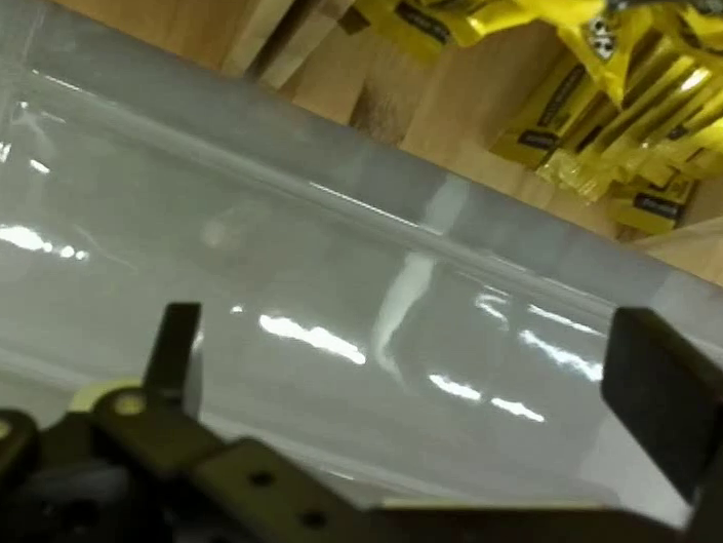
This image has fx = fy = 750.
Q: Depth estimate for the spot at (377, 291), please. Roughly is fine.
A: 32 cm
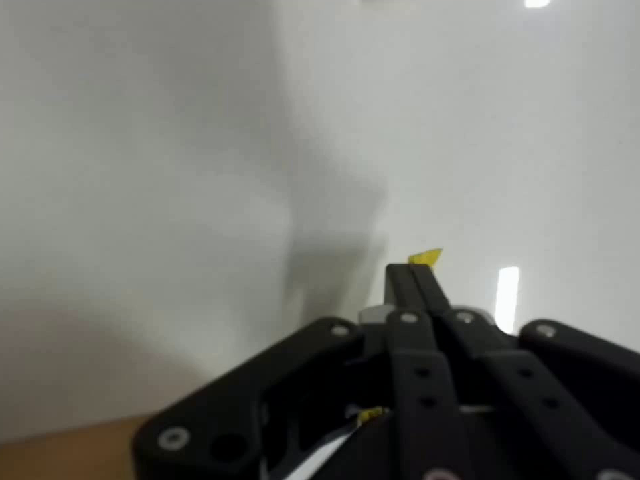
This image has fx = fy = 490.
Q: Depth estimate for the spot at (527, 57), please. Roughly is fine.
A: 18 cm
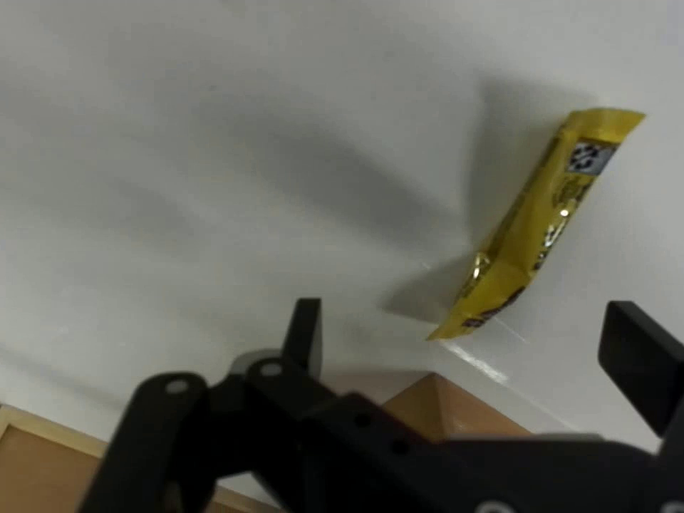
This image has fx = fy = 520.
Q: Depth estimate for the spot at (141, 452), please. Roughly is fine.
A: 9 cm
